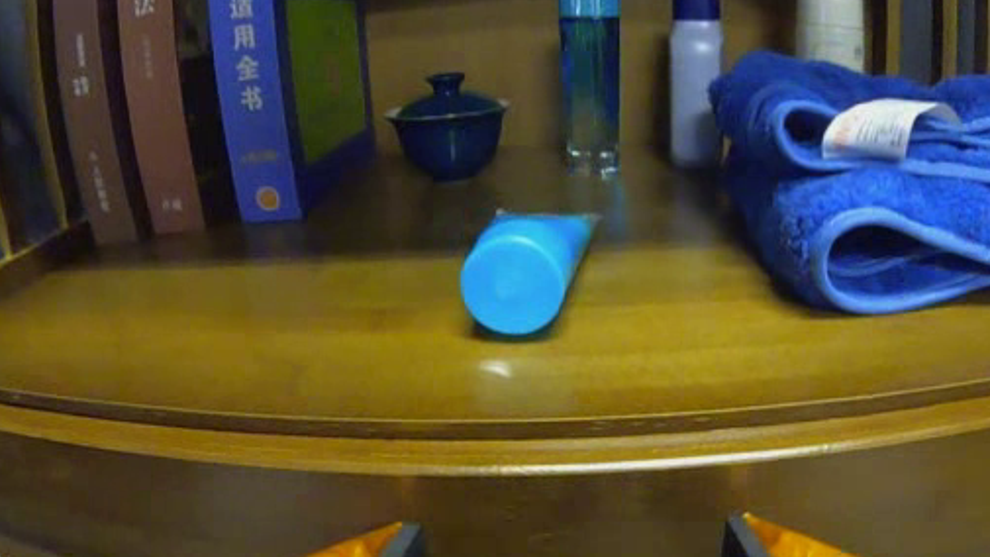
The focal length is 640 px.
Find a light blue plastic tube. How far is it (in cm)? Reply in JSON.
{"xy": [524, 269], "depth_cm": 18.2}
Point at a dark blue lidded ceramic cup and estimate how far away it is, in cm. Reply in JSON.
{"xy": [447, 124], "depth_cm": 34.5}
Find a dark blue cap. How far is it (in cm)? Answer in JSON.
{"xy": [696, 0], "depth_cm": 34.2}
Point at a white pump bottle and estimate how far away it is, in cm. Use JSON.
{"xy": [826, 0], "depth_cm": 33.6}
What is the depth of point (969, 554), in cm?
14.9
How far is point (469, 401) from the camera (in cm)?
16.3
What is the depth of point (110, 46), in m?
0.253
